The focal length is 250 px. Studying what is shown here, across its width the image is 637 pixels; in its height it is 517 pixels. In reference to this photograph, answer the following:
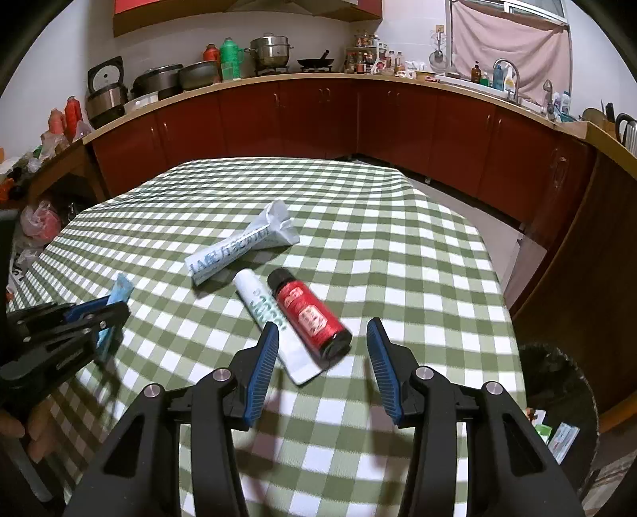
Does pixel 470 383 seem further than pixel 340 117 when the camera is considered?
No

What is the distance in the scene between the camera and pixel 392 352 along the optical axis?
3.40 inches

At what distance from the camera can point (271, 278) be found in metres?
0.169

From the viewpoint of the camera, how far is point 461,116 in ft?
3.617

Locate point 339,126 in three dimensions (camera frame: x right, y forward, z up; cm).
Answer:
(12.8, 160.8, 105.5)

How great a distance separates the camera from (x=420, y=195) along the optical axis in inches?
10.78

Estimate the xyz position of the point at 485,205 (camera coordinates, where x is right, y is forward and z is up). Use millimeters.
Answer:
(1158, 1409, 439)

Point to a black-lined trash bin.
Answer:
(557,381)

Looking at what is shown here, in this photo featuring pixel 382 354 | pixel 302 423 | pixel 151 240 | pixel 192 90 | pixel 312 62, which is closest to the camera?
pixel 382 354

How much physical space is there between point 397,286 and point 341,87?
1.806m

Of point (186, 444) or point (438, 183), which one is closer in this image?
point (186, 444)

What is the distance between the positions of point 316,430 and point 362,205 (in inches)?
9.02

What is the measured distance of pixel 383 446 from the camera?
98 millimetres

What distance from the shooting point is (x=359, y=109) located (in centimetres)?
161.0

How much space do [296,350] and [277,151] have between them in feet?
4.881

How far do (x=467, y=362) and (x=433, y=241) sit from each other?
0.120 meters

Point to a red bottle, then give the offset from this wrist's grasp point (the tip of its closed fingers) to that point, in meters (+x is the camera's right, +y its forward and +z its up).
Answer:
[308, 313], offset (-0.009, 0.010, 0.010)

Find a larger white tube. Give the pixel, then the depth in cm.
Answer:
(238,247), 18.6 cm

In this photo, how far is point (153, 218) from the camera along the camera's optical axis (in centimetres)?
28.6

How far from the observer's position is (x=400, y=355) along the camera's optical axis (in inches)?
3.33
